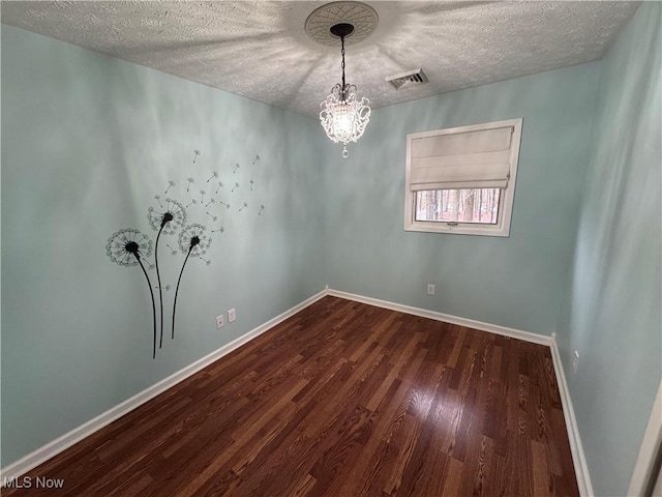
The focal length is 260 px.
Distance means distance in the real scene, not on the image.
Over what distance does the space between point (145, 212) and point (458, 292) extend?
9.84ft

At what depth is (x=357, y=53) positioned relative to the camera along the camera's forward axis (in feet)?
5.68

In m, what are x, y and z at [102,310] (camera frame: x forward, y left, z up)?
(1.70, 1.50, -0.40)

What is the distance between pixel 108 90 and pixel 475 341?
3.55 metres

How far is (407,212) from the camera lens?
303 centimetres

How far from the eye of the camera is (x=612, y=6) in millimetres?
1305

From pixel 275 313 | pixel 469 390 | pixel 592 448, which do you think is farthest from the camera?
pixel 275 313

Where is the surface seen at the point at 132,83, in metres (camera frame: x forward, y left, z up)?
(1.74, 1.32, 1.10)

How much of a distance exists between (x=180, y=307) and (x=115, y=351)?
481mm

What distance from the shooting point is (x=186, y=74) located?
1.93 meters

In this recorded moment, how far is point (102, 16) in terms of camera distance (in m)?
1.26

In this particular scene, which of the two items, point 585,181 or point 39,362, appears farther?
point 585,181

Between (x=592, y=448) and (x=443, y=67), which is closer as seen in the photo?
(x=592, y=448)

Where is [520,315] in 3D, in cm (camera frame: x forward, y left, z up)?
(256, -187, -66)

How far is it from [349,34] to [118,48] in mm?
1377

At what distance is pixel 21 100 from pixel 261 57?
131 centimetres

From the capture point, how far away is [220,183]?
2314 mm

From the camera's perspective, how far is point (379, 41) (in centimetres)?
161

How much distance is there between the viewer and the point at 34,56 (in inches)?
53.8

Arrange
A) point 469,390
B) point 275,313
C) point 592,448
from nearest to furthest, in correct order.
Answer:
point 592,448 < point 469,390 < point 275,313

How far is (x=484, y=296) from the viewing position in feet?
8.90

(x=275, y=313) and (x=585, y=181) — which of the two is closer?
(x=585, y=181)

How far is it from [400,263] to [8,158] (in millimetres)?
3183
